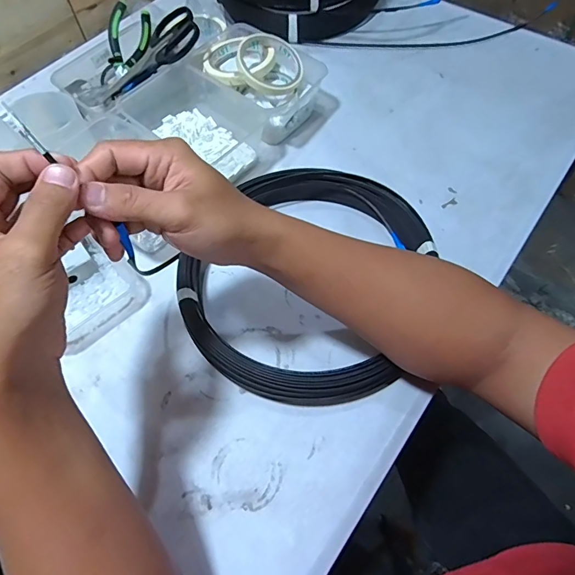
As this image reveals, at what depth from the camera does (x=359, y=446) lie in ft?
1.294

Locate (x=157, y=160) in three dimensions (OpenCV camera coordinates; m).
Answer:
(-0.085, -0.083, 0.275)

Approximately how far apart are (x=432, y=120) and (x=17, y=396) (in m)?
0.606

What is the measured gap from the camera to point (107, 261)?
50.4 cm

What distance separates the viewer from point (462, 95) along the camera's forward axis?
637mm

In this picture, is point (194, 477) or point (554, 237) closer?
point (194, 477)

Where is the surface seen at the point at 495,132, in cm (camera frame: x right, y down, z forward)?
(29.7, -22.2, 60.4)

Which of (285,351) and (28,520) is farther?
(285,351)

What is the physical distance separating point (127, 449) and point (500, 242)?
1.543 feet

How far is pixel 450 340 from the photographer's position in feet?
1.107

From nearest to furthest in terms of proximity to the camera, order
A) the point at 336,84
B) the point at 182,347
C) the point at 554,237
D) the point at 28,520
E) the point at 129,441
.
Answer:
the point at 28,520, the point at 129,441, the point at 182,347, the point at 336,84, the point at 554,237

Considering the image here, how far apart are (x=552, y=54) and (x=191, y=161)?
67.7cm

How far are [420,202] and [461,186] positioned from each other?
6.1cm

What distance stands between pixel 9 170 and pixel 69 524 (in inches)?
7.93

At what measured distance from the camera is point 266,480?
38.7cm

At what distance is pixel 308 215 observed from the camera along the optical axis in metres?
0.542

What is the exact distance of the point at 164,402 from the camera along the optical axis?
1.399ft

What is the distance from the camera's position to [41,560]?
0.753ft

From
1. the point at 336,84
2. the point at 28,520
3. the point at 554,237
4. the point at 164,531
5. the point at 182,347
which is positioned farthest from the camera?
the point at 554,237

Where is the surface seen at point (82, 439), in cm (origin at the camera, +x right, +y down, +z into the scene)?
(-12.6, 9.3, 25.8)

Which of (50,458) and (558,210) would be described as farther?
(558,210)

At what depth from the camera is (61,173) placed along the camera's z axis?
24.0cm

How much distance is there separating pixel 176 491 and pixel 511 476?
1.438 ft
